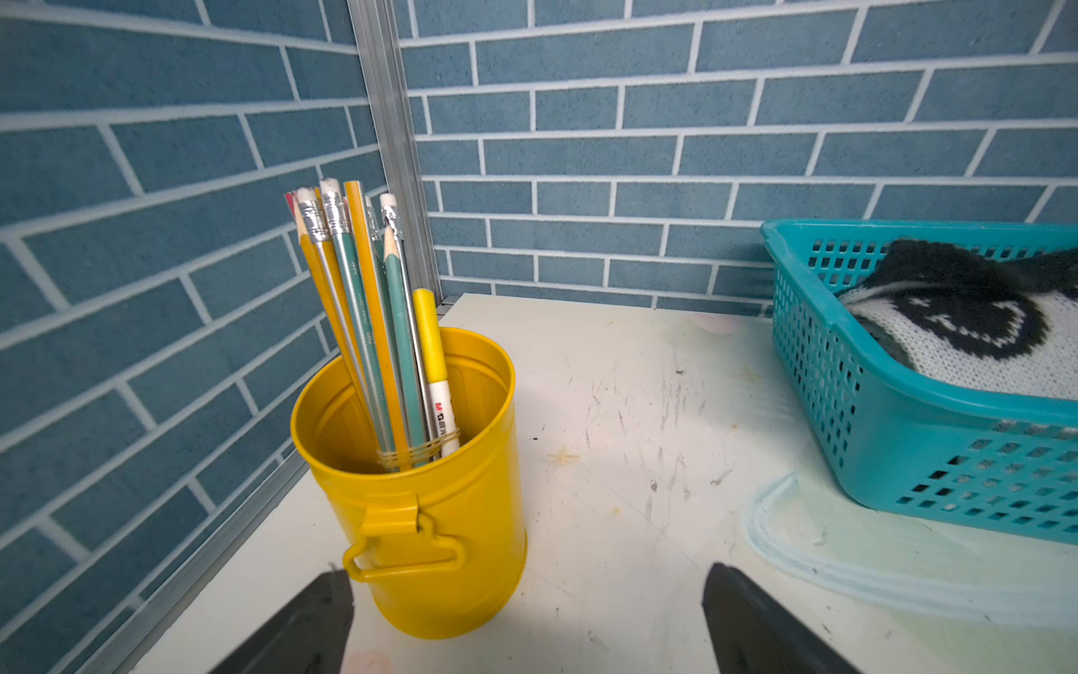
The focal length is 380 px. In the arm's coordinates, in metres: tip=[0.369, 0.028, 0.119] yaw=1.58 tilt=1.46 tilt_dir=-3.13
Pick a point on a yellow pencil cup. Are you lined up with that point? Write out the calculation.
Yellow pencil cup: pixel (432, 523)
Where the gripper would land if lowered vertically: below the picture
Error right in the picture ≈ -0.035 m
Error up in the picture ≈ 0.031 m
Picture right, in the arm's axes = (cos(yaw), sin(yaw)) = (cos(1.58), sin(1.58)) = (-0.009, 1.000)
Picture up, in the arm's axes = (-sin(yaw), cos(yaw)) = (-1.000, -0.009)
Move = error right × picture right + error up × picture up = -0.035 × (-0.009, 1.000) + 0.031 × (-1.000, -0.009) = (-0.031, -0.035) m
New position = tip + move = (0.369, 0.028) + (-0.031, -0.035) = (0.338, -0.007) m
Distance to move = √((-0.031)² + (-0.035)²) = 0.047 m
Lined up (within 0.02 m)? 0.047 ≥ 0.02, so no
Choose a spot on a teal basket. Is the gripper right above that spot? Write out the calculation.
Teal basket: pixel (933, 450)
Where the gripper would land if lowered vertically: below the picture
Error right in the picture ≈ 0.210 m
Error up in the picture ≈ 0.087 m
Picture right, in the arm's axes = (cos(yaw), sin(yaw)) = (cos(1.58), sin(1.58)) = (-0.009, 1.000)
Picture up, in the arm's axes = (-sin(yaw), cos(yaw)) = (-1.000, -0.009)
Move = error right × picture right + error up × picture up = 0.210 × (-0.009, 1.000) + 0.087 × (-1.000, -0.009) = (-0.089, 0.209) m
New position = tip + move = (0.369, 0.028) + (-0.089, 0.209) = (0.280, 0.237) m
Distance to move = √((-0.089)² + 0.209²) = 0.227 m
Lined up (within 0.02 m)? 0.227 ≥ 0.02, so no
